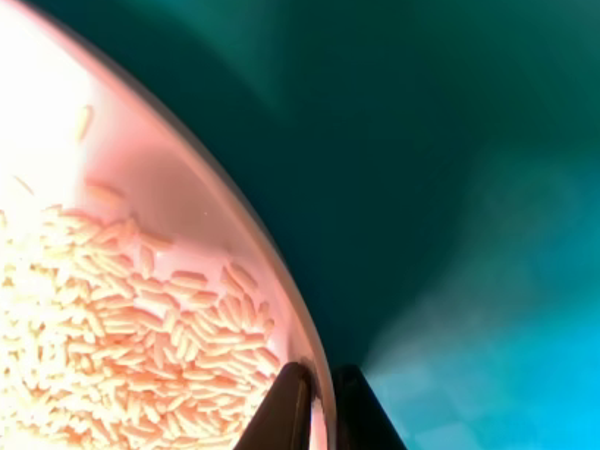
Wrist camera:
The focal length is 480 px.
Tell me how far into the scene the surface at column 103, row 60 sits, measured from the camera. In centimetres, please. Roughly is fine.
Judging by eye, the surface at column 103, row 60 is 7 centimeters from the camera.
Range to the tray at pixel column 556, row 172 (centimetres)? Roughly is fine.
Seen from the camera, the tray at pixel column 556, row 172 lies at a depth of 7 centimeters.
The plate at pixel column 160, row 160 — depth (centimetres)? Roughly is fine.
From the lens, the plate at pixel column 160, row 160 is about 8 centimeters away.
From where this photo was taken, how far away is the surface at column 288, row 65 (centimetres)? Roughly is fine.
In this image, the depth of the surface at column 288, row 65 is roughly 7 centimeters.
From where this photo was taken, how far away is the surface at column 121, row 405 (centimetres)? Roughly is fine.
The surface at column 121, row 405 lies at roughly 10 centimeters from the camera.
